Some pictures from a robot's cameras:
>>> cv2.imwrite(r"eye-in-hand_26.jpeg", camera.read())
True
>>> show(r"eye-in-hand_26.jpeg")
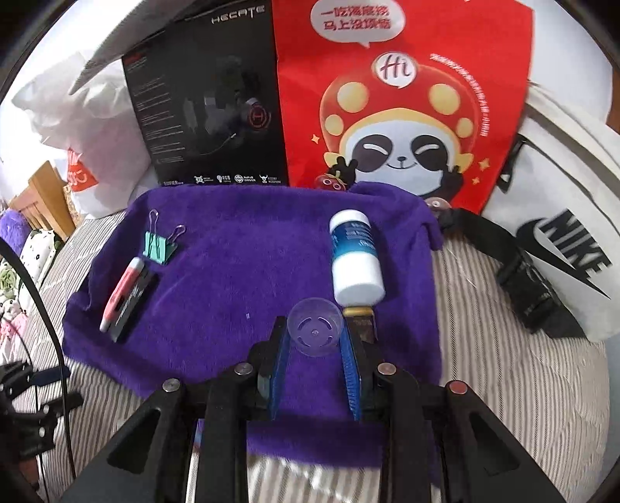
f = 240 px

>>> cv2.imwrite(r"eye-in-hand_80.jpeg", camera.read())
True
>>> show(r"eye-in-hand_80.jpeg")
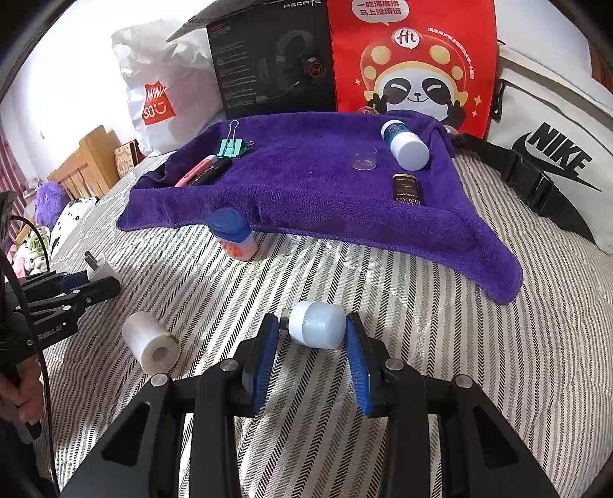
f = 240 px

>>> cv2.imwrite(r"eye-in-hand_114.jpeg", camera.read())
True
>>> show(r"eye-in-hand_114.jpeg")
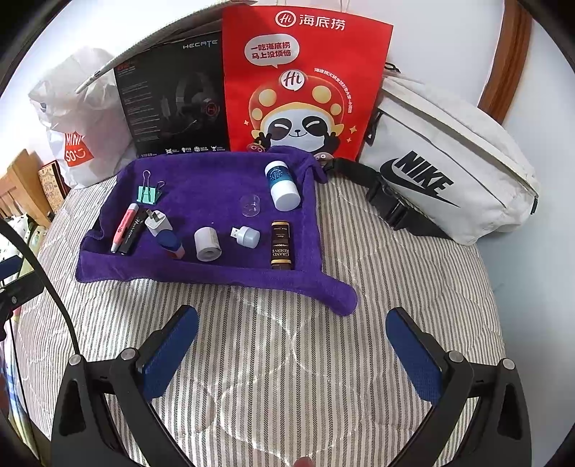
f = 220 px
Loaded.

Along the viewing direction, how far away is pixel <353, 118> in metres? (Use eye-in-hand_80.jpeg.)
0.267
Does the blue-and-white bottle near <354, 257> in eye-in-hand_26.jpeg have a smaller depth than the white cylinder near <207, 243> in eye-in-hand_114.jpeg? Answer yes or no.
Yes.
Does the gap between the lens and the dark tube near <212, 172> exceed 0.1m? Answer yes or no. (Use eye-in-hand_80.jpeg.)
Yes.
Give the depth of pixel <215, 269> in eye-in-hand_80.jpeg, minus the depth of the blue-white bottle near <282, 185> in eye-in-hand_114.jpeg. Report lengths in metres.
-0.123
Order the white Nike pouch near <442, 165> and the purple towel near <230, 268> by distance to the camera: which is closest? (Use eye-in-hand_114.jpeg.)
purple towel
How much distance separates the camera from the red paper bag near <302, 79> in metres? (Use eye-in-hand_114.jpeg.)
0.251
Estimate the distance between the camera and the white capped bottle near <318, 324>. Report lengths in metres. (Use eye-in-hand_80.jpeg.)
0.107
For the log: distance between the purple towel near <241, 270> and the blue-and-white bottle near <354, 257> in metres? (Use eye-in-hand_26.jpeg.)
0.103
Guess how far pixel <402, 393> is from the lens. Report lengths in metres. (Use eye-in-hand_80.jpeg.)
0.061
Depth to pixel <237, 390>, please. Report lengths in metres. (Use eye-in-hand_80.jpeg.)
0.067
